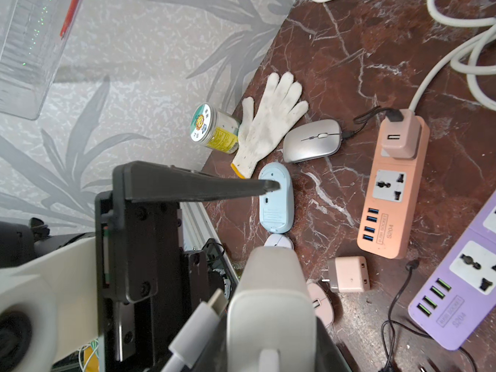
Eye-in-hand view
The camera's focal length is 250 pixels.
Please work out how wide the silver wireless mouse @ (311, 141) is.
=> That'd be about 2 inches.
camera to the pink adapter @ (400, 133) distance pls
=> 10 inches or so.
camera to the orange power strip @ (392, 191) distance pls
=> The camera is 12 inches from the orange power strip @ (392, 191).
